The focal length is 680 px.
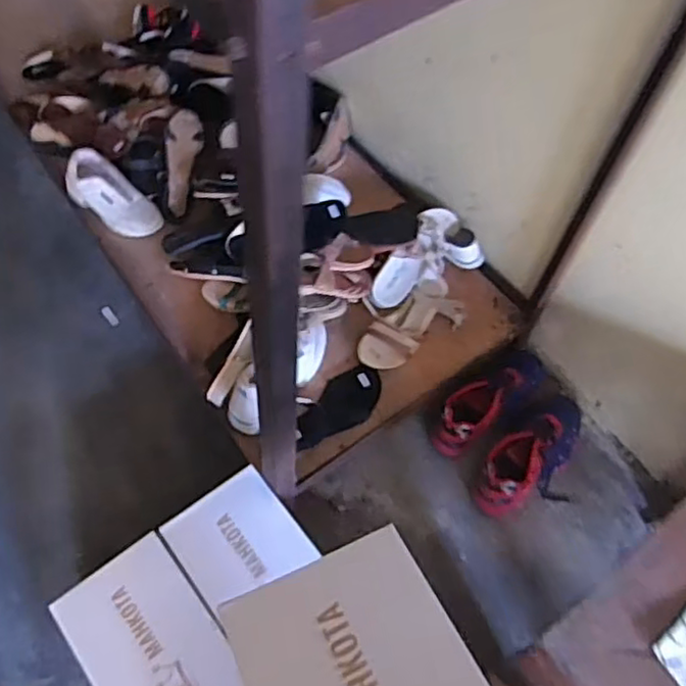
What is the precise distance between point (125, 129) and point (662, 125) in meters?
1.04

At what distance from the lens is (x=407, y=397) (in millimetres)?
1223

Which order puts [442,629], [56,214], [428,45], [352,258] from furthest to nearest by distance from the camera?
[56,214] > [352,258] > [428,45] > [442,629]

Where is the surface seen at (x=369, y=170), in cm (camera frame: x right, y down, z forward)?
(5.5, -37.9, 147.2)

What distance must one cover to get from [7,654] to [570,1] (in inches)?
49.55

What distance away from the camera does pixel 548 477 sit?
4.009 ft

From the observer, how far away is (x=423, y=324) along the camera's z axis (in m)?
1.26

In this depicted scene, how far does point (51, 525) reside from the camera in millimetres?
1152

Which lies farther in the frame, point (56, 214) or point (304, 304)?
point (56, 214)

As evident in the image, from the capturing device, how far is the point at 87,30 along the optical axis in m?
1.74

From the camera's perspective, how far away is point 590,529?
48.37 inches

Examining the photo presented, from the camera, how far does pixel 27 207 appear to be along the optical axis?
147.4cm

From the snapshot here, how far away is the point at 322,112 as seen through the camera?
4.626 feet

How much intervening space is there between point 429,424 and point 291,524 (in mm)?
391

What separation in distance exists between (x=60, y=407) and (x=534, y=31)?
1.02 metres

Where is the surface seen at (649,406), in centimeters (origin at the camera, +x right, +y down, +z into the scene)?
(51.9, 10.5, 119.2)

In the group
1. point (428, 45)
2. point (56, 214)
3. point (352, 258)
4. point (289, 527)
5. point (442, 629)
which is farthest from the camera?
point (56, 214)

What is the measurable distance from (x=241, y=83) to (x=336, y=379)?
0.84 meters

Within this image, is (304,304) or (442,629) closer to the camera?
(442,629)

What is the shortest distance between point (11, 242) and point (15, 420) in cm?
42.7

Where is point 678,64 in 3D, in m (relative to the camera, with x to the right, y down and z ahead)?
(0.400, -0.335, 0.819)

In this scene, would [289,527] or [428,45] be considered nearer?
[289,527]

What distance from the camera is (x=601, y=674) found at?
2.479 feet
